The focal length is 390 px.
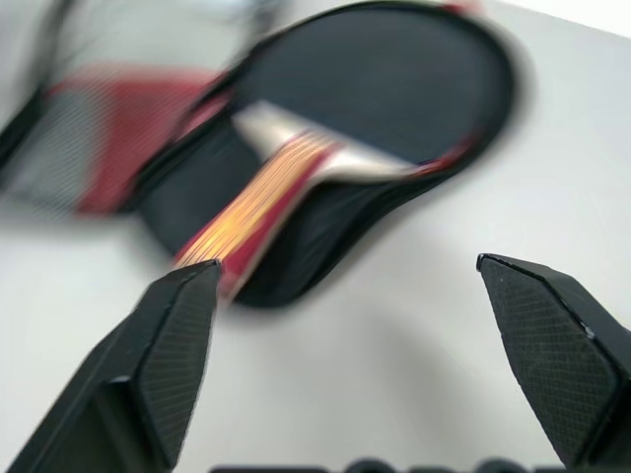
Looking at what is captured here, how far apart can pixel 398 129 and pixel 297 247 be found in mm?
96

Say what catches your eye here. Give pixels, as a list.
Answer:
- paddle [385, 90]

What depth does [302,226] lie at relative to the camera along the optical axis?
19.5cm

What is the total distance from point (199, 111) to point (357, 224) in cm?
13.3

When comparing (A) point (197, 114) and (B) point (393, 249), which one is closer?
(B) point (393, 249)

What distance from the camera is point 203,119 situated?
0.24 metres

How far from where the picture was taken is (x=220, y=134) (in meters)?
0.24

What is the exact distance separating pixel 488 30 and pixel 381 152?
0.457ft

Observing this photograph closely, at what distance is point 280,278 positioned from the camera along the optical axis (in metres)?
0.18

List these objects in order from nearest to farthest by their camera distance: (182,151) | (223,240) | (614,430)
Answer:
(614,430)
(223,240)
(182,151)

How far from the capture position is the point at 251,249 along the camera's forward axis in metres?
0.17

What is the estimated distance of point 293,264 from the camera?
18.6cm

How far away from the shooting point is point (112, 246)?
20.6 cm

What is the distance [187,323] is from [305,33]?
0.884 feet

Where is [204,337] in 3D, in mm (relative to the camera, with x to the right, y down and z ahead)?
(-24, 23, 89)

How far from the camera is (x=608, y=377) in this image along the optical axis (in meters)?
0.06

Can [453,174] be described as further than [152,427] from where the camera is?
Yes

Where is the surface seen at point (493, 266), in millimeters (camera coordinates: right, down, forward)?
(47, 8, 99)
